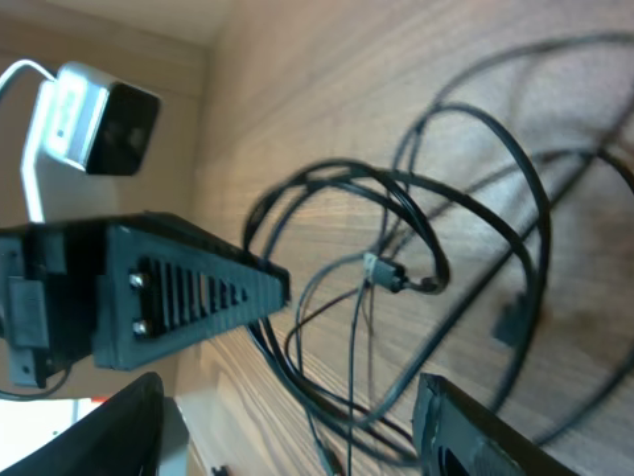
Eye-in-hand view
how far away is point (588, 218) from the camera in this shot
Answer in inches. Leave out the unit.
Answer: 7.4
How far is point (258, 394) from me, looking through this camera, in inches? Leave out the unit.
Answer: 20.0
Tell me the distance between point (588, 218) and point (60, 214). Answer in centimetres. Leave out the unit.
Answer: 22.8
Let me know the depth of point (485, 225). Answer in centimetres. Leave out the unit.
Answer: 23.7
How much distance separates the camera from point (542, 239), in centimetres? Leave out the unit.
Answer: 20.7
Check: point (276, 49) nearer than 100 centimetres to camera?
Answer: yep
